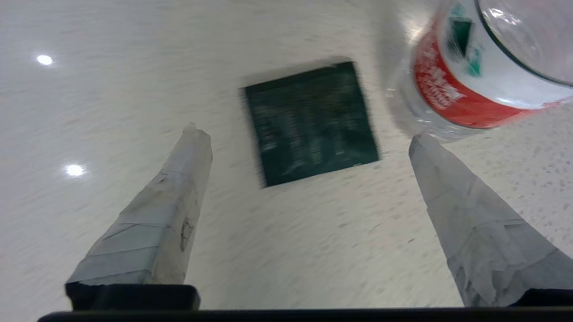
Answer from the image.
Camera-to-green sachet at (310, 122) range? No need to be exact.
The depth is 21 centimetres.
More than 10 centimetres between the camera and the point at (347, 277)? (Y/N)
Y
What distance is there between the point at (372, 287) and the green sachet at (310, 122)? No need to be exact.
Around 12 centimetres.
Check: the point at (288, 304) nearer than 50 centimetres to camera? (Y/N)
Y
